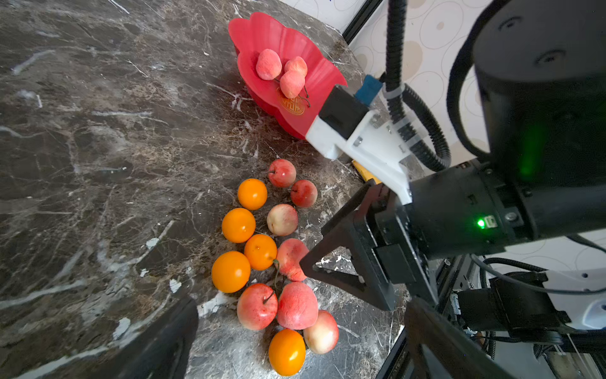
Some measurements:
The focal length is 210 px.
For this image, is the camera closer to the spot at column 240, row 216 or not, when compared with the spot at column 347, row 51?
yes
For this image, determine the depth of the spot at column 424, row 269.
I'd say 0.14 metres.
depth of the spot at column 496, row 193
About 0.12 metres from the camera.
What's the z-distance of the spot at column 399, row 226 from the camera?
Roughly 0.13 metres.
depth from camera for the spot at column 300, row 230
Somewhere near 0.28 metres.
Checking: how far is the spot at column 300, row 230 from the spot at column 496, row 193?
roughly 0.20 metres
